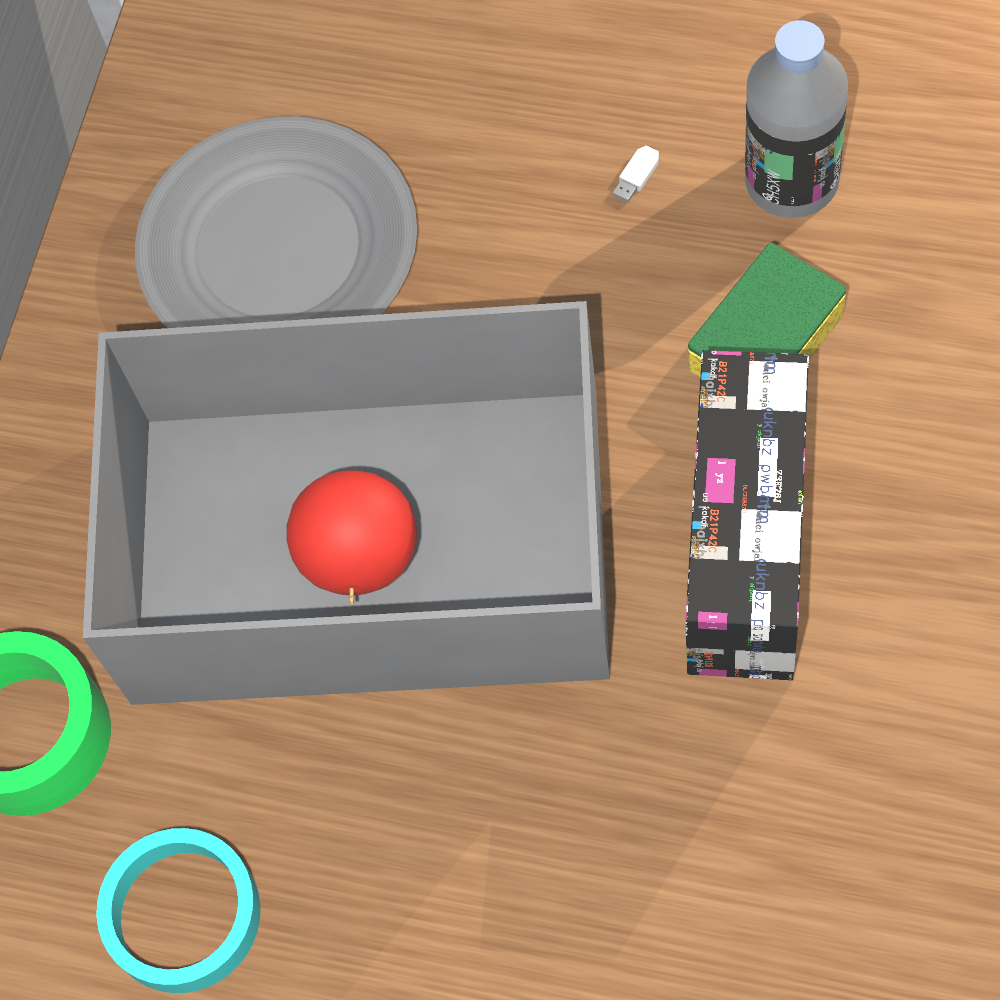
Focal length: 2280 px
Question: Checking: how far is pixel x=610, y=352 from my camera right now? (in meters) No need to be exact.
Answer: 1.5

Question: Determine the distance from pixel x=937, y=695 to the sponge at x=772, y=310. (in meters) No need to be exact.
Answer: 0.3

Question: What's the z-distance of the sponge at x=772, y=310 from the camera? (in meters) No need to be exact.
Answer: 1.5

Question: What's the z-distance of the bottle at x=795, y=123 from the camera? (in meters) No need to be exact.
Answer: 1.4

